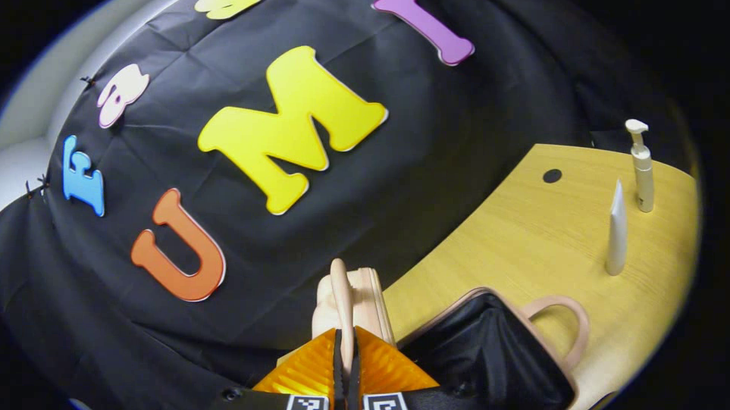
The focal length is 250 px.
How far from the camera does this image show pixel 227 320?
51.2 centimetres

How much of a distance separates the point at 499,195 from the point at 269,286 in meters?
0.650

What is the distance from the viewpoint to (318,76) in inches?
16.70

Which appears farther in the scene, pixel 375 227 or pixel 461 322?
pixel 375 227

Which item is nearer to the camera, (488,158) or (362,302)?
(362,302)

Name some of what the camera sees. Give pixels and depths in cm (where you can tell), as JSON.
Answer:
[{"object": "white upright tube", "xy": [617, 231]}, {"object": "white pump bottle", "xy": [641, 168]}, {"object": "light wooden bench", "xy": [532, 230], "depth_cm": 41.6}, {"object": "pale pink suitcase", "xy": [349, 305]}]

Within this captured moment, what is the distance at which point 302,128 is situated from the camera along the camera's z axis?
1.464ft

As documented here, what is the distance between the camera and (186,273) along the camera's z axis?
47.7 cm

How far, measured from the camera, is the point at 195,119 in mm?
406

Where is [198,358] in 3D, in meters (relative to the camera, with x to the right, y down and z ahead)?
(-0.547, 0.564, 0.490)

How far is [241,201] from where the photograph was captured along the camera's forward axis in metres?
0.468

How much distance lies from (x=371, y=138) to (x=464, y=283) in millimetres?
384

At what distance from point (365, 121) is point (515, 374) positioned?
559 millimetres

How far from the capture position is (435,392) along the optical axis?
5.6cm

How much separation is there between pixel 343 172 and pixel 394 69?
0.285m

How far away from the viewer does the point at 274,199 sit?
0.471 metres

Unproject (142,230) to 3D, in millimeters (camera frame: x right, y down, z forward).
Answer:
(-595, 61, 437)

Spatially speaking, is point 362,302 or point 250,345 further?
point 250,345
